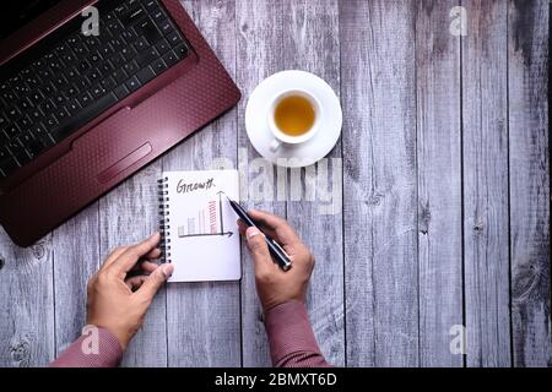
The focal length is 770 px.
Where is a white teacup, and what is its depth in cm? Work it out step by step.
Position in the image: (287, 137)
Opposite edges: (272, 151), (309, 93)
Apparent size = sqrt((309 - 272)^2 + (151 - 93)^2) = 69 px
Physical size: about 9.2 cm
Distance = focal length * physical size / apparent size = 770 * 9.2 / 69 = 102.7 cm
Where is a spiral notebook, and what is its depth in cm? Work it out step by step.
Position in the image: (200, 224)
Opposite edges: (194, 172), (206, 281)
Apparent size = sqrt((206 - 194)^2 + (281 - 172)^2) = 110 px
Physical size: about 15.6 cm
Distance = focal length * physical size / apparent size = 770 * 15.6 / 110 = 109.2 cm
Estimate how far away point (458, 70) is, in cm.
109.6
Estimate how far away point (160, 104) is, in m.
1.057
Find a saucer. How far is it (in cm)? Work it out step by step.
Position in the image: (310, 145)
Opposite edges: (250, 96), (336, 142)
Apparent size = sqrt((336 - 250)^2 + (142 - 96)^2) = 98 px
Physical size: about 13.5 cm
Distance = focal length * physical size / apparent size = 770 * 13.5 / 98 = 106.1 cm
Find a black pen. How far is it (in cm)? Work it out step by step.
Position in the image: (268, 239)
Opposite edges: (226, 196), (290, 267)
Apparent size = sqrt((290 - 226)^2 + (267 - 196)^2) = 96 px
Physical size: about 13.2 cm
Distance = focal length * physical size / apparent size = 770 * 13.2 / 96 = 105.9 cm
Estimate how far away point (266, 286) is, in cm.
105.3
